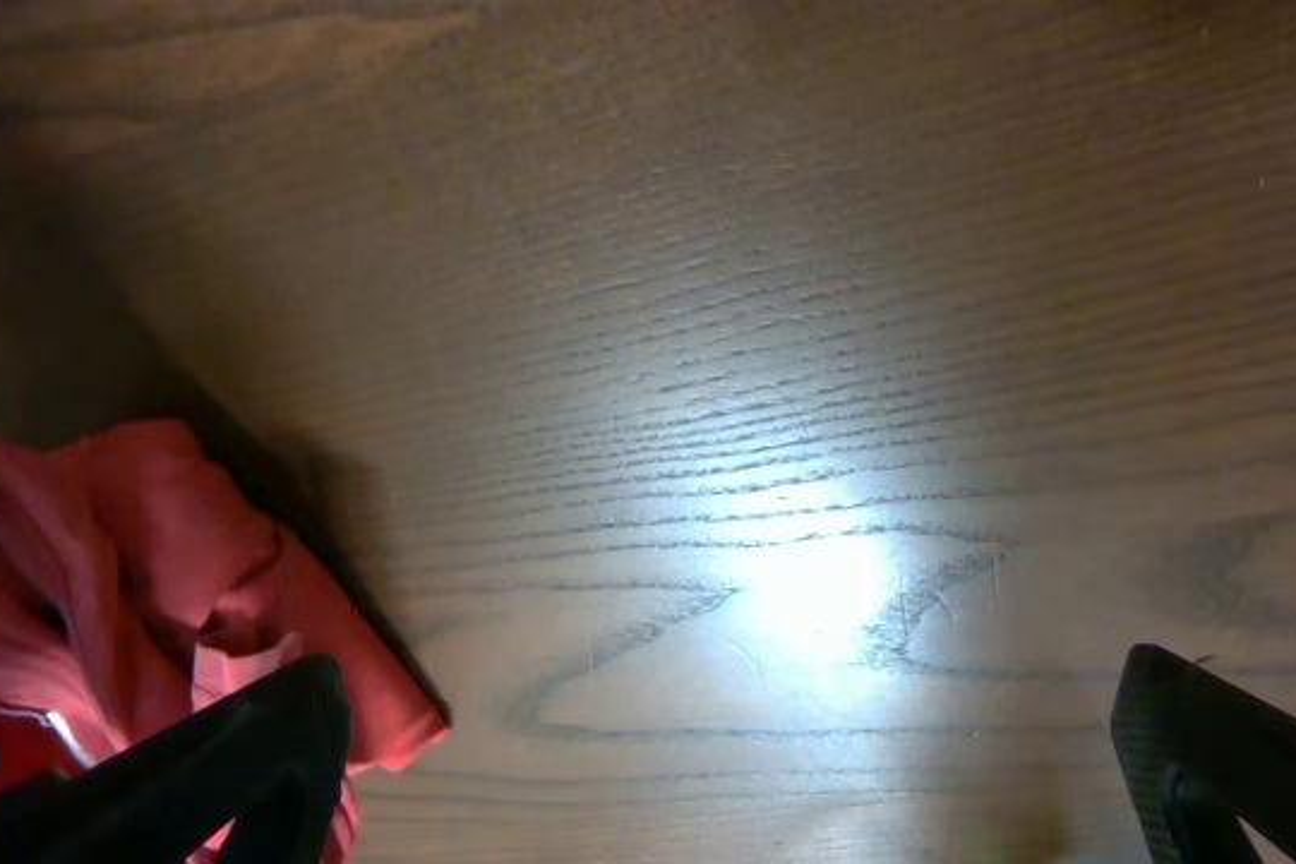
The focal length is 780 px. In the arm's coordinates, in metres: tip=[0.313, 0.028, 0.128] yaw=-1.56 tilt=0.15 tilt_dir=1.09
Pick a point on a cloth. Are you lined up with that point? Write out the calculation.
Cloth: at (147, 596)
Where the gripper would land: (792, 379)
Error right in the picture ~ -0.192 m
Error up in the picture ~ -0.065 m
Picture right, in the arm's axes = (cos(yaw), sin(yaw)) = (cos(-1.56), sin(-1.56)) = (0.011, -1.000)
Picture up, in the arm's axes = (-sin(yaw), cos(yaw)) = (1.000, 0.011)
Move = error right * picture right + error up * picture up = -0.192 * (0.011, -1.000) + (-0.065) * (1.000, 0.011) = (-0.067, 0.191) m
Goal = tip + move = (0.313, 0.028) + (-0.067, 0.191) = (0.246, 0.219) m
Distance to move = sqrt((-0.067)**2 + 0.191**2) = 0.202 m
Lined up (within 0.02 m)? 0.202 >= 0.02, so no
